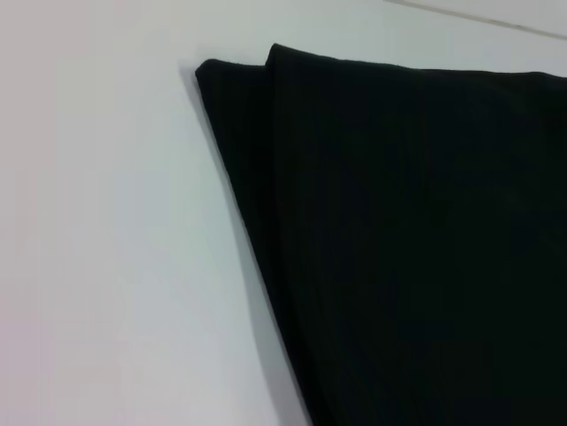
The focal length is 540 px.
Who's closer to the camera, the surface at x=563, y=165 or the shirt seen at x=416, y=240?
the shirt seen at x=416, y=240
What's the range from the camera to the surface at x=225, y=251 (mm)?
about 211 mm
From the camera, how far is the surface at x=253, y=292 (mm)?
about 207 mm
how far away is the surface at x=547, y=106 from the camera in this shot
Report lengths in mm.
about 337 mm
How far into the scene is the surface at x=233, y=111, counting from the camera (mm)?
about 239 mm
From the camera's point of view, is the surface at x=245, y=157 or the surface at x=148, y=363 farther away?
the surface at x=245, y=157
